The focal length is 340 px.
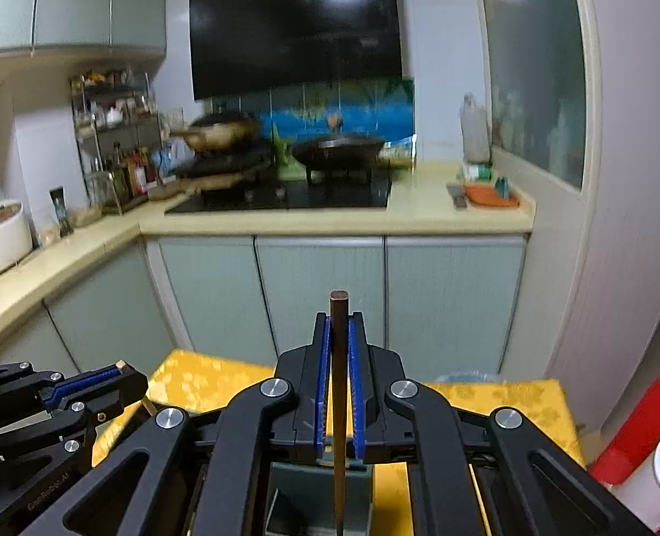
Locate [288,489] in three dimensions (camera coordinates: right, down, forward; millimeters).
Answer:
(-34, 178, 225)

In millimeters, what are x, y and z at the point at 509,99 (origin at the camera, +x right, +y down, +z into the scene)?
(577, -530, 861)

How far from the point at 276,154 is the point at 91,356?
107.0cm

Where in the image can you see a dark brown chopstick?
(340, 419)

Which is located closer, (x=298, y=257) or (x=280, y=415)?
(x=280, y=415)

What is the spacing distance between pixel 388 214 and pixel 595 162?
1.722 ft

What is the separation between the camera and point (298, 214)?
89.9 centimetres

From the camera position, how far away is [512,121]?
86.5cm

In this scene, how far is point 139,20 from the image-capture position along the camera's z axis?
98.5 cm

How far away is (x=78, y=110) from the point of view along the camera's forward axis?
950 mm

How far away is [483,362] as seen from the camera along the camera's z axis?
97.5cm

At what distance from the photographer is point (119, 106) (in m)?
1.082

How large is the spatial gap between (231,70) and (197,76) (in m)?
0.164

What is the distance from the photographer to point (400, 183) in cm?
112.0

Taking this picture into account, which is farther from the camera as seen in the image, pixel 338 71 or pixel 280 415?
pixel 338 71

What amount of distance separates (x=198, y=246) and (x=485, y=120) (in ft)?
3.498

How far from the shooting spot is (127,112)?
3.712ft

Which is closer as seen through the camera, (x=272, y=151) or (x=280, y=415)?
(x=280, y=415)
